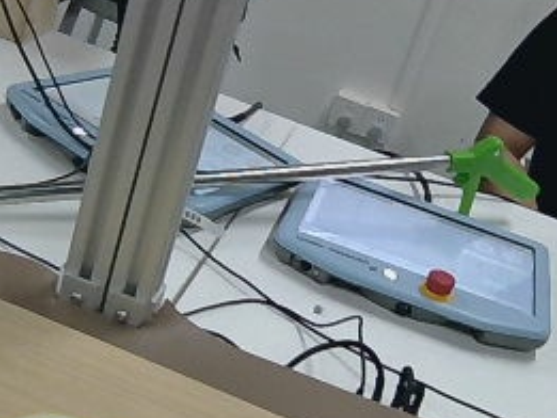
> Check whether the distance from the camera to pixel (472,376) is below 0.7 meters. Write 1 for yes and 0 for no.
0
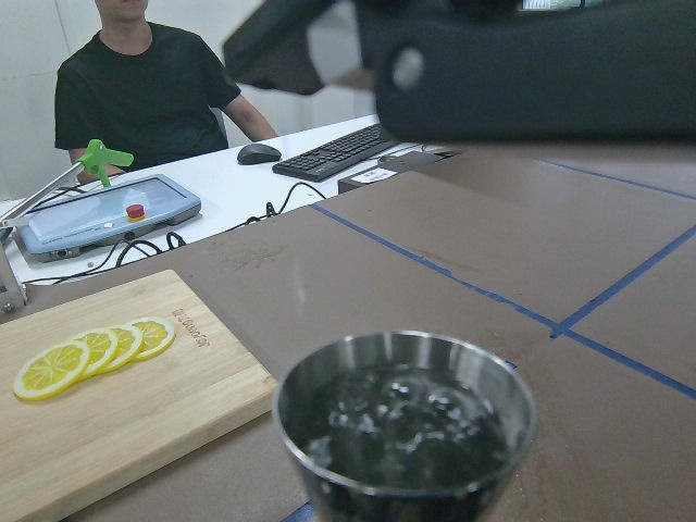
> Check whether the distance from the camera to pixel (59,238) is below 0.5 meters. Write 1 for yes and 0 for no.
0
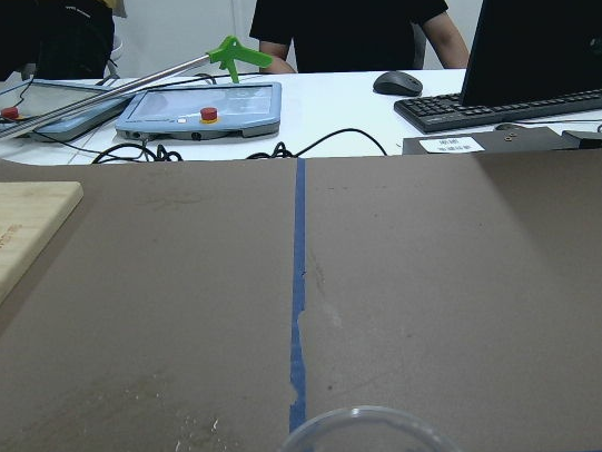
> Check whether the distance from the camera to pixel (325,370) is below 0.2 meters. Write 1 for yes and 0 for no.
0
